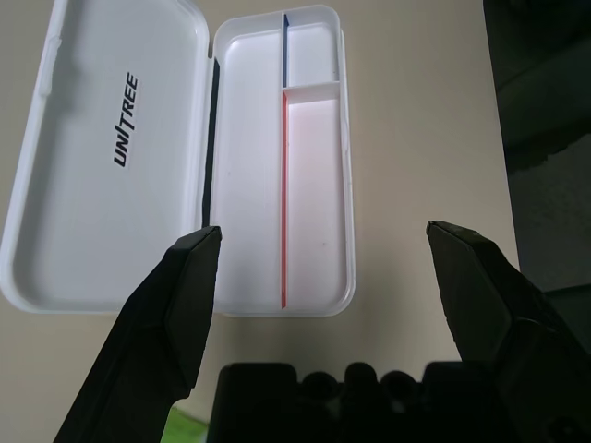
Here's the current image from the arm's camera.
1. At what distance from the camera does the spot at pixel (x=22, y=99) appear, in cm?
27.3 cm.
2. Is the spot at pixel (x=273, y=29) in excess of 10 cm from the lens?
yep
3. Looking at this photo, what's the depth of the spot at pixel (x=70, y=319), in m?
Estimated at 0.218 m.
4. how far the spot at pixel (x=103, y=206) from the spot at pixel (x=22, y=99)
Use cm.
That's roughly 17.8 cm.
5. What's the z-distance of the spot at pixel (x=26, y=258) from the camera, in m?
About 0.138 m.
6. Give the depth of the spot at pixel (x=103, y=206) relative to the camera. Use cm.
I'd say 17.0 cm.
